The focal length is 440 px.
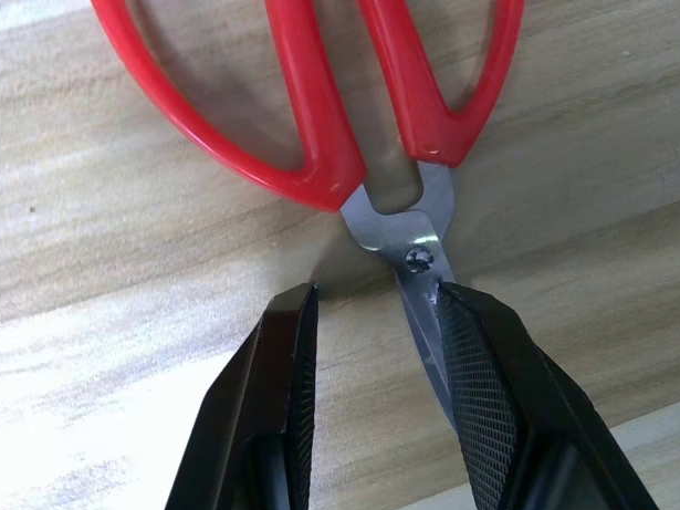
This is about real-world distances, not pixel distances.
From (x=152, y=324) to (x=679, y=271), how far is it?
135mm

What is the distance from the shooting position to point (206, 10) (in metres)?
0.089

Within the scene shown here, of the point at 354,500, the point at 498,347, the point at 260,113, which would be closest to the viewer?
the point at 498,347

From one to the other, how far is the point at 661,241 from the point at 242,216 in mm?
107

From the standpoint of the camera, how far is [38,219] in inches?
3.70

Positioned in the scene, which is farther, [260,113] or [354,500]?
[354,500]

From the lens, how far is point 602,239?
111mm

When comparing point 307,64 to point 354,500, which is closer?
point 307,64

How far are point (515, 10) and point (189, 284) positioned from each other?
95mm

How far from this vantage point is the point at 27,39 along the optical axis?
87mm

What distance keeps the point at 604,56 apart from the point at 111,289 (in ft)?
0.419

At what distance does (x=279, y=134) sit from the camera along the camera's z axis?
9.5 centimetres

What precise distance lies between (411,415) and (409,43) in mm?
86

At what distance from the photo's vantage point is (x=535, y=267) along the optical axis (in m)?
0.109

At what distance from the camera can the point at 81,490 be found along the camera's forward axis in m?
0.108

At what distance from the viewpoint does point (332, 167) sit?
0.091 metres

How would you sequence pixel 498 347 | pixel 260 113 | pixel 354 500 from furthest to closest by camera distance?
pixel 354 500 → pixel 260 113 → pixel 498 347

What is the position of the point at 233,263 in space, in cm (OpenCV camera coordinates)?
(-2.5, 0.2, 10.1)

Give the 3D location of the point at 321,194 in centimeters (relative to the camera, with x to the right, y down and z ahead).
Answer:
(-0.4, -1.3, 9.2)

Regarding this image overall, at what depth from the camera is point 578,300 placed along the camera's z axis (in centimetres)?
11.3

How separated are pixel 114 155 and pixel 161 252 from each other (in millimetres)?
23

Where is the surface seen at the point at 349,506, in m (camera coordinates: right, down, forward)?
(0.003, 0.067, 0.115)
